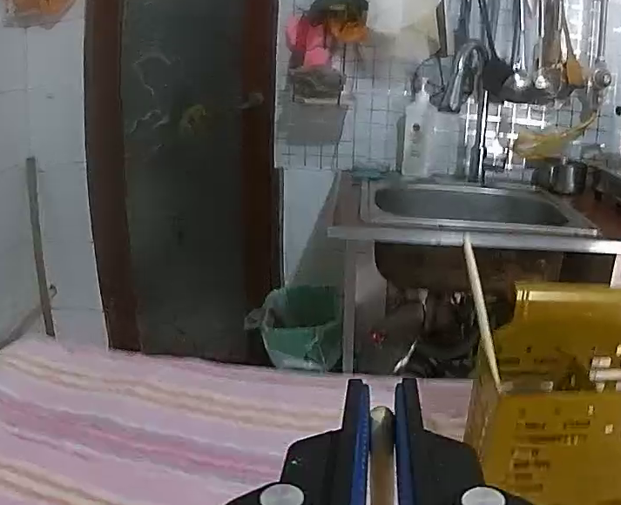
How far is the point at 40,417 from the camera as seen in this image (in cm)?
43.7

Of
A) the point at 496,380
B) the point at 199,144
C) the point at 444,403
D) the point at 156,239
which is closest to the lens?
the point at 496,380

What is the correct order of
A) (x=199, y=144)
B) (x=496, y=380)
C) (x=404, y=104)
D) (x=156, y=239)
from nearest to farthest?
1. (x=496, y=380)
2. (x=404, y=104)
3. (x=199, y=144)
4. (x=156, y=239)

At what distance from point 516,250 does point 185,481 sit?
3.010ft

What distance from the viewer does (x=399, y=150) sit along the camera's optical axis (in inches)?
60.24

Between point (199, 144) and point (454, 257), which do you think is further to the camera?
point (199, 144)

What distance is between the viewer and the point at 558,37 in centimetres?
134.1

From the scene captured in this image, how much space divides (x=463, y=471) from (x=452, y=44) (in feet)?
4.830

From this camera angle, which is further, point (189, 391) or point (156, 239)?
point (156, 239)

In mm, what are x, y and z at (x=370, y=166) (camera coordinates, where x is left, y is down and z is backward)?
(-175, -254, -1571)

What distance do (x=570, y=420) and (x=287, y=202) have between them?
4.583ft

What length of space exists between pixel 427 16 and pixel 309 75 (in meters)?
0.354

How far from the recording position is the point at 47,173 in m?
1.690

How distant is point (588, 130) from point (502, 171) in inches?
12.26

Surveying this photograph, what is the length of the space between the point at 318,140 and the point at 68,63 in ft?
2.867

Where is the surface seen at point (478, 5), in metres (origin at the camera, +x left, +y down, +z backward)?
(-0.450, -0.694, -1.335)

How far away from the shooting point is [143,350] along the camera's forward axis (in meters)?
1.904

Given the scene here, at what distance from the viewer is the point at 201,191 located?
168.2 cm

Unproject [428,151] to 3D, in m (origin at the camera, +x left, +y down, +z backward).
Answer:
(-0.329, -0.287, -1.483)

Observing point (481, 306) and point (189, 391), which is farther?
point (189, 391)

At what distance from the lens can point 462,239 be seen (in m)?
1.023

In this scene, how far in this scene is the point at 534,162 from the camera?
147.3 cm

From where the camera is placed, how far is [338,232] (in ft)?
3.425
